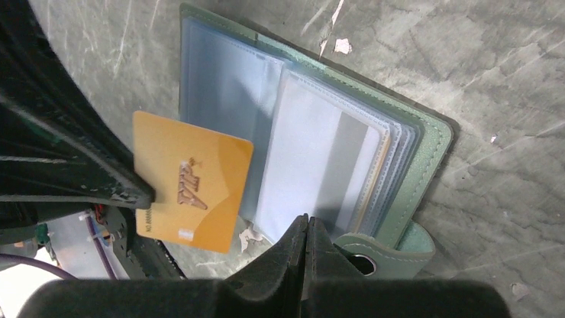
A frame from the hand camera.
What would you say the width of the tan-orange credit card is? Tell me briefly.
About 2.1 in, judging by the image.

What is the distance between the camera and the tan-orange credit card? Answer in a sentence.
It's roughly 6.4 in from the lens.

